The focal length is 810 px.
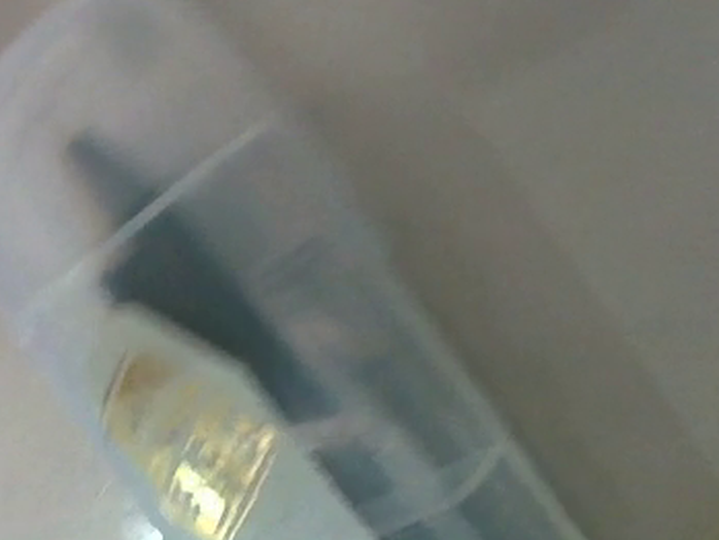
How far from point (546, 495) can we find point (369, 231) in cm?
3.9

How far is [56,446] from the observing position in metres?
0.121

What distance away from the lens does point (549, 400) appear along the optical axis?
9.8 centimetres

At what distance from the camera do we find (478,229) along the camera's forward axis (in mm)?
94

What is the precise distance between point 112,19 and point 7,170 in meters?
0.026

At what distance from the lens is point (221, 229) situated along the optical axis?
0.319 ft

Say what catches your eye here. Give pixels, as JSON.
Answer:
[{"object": "clear plastic case", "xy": [281, 522]}]

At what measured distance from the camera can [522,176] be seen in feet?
0.297

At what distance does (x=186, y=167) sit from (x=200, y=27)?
0.053 ft

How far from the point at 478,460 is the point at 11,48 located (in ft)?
0.252

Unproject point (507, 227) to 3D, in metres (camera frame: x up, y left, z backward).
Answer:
(0.005, -0.016, -0.093)

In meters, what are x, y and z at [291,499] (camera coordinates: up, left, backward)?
(-0.026, 0.008, -0.089)

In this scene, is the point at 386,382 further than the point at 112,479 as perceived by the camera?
No

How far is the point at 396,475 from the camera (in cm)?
9.5

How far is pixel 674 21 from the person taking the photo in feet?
0.270

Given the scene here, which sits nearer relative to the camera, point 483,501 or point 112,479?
point 483,501

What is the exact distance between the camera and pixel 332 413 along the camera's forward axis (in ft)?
0.307
